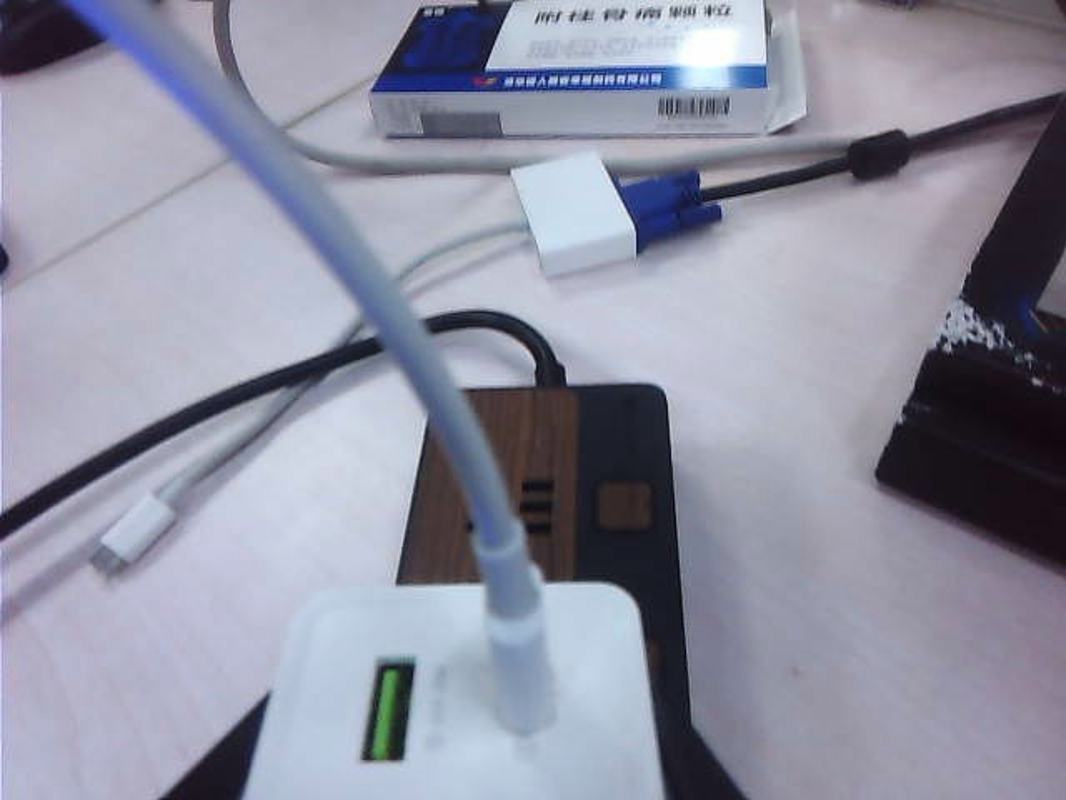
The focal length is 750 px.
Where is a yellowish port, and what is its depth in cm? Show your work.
Position in the image: (387, 712)
Edge pixels: (382, 761), (394, 658)
Size in the image = √((394 - 382)² + (761 - 658)²) = 104 px
Physical size ≈ 1.1 cm
Distance = focal length · physical size / size in the image = 750 · 1.1 / 104 = 7.9 cm
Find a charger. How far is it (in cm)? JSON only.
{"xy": [458, 699], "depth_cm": 8.6}
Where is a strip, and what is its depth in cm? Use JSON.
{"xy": [557, 500], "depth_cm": 20.2}
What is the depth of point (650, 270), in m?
0.30
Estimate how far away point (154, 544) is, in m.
0.24
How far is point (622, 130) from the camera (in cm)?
36.4
